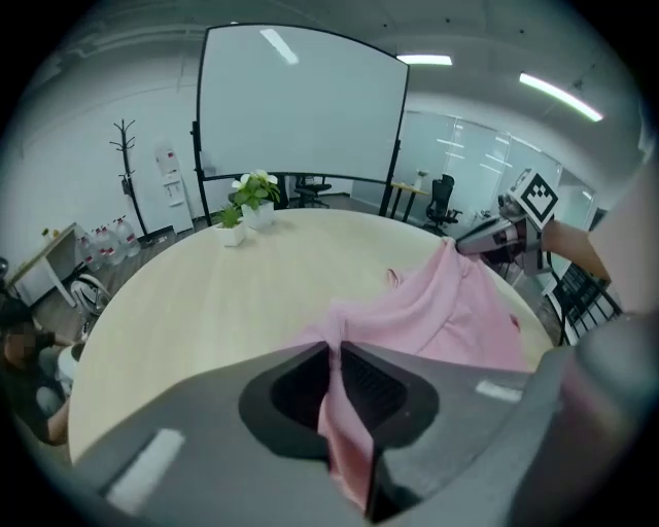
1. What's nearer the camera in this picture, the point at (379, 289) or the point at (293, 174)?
the point at (379, 289)
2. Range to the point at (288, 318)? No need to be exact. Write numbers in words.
eight inches
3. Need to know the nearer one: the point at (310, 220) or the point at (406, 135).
the point at (310, 220)
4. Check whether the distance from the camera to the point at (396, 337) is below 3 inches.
no
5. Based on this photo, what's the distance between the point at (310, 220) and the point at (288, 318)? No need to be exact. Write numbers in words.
fourteen inches
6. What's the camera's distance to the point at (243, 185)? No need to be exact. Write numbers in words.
thirteen inches
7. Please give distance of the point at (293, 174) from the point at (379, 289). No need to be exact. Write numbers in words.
thirty-three inches
